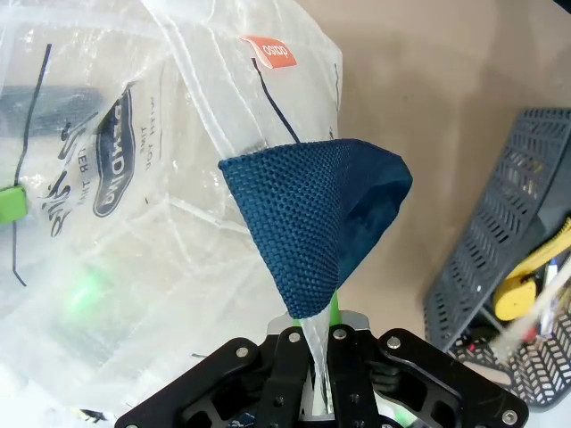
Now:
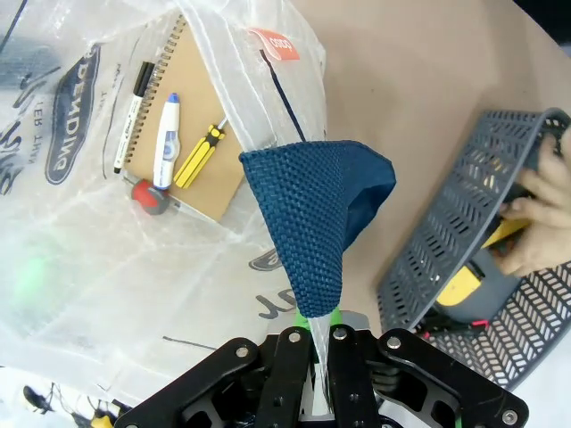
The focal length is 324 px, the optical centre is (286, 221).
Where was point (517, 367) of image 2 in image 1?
[564, 378]
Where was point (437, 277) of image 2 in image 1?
[478, 289]
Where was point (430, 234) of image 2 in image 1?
[473, 244]
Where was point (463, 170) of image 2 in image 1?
[503, 175]
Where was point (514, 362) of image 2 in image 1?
[561, 373]
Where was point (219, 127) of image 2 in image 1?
hidden
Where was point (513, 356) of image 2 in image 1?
[560, 366]
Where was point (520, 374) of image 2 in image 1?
[566, 386]
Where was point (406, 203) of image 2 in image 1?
[449, 212]
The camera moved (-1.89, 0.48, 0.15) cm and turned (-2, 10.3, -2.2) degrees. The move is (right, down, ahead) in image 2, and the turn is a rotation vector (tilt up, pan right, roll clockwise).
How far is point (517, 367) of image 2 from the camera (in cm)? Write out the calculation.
Same point in image 1: (564, 378)
Lens distortion: too large to triangulate
Depth by eye: about 30.3 cm
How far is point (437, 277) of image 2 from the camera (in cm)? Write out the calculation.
Same point in image 1: (478, 289)
Lens distortion: too large to triangulate
Depth by eye: about 27.2 cm
